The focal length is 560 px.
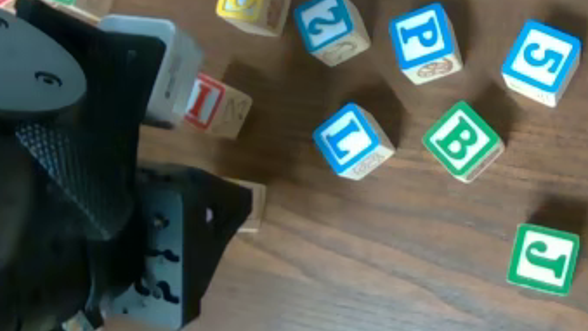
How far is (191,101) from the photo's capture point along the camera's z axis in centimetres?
36.0

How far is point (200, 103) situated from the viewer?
0.357 meters

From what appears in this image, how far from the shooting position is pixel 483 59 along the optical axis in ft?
1.020

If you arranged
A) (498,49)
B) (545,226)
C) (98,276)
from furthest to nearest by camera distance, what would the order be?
(498,49)
(545,226)
(98,276)

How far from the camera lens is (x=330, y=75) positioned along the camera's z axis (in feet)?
1.159

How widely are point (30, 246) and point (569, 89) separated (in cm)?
26.0

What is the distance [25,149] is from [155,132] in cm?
25.1

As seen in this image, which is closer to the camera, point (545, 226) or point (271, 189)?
point (545, 226)

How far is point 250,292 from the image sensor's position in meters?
0.361

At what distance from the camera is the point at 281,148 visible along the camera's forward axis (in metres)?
0.363

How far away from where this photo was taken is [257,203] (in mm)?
357

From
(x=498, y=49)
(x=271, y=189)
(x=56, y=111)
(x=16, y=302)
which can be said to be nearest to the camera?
(x=56, y=111)

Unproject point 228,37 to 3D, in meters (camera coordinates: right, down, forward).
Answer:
(-0.041, -0.084, 0.391)

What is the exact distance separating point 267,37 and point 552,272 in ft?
0.754

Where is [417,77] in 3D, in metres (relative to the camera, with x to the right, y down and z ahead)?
(0.070, -0.049, 0.313)

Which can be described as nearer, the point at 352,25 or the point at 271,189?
the point at 352,25

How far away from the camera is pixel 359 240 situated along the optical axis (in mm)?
331

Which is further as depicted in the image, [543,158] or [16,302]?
[543,158]

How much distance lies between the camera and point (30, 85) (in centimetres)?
15.9

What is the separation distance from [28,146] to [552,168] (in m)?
0.243

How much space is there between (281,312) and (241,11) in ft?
0.604

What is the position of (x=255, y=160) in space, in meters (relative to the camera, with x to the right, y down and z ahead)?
(-0.023, -0.003, 0.370)

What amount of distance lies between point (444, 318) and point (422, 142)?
10.1cm
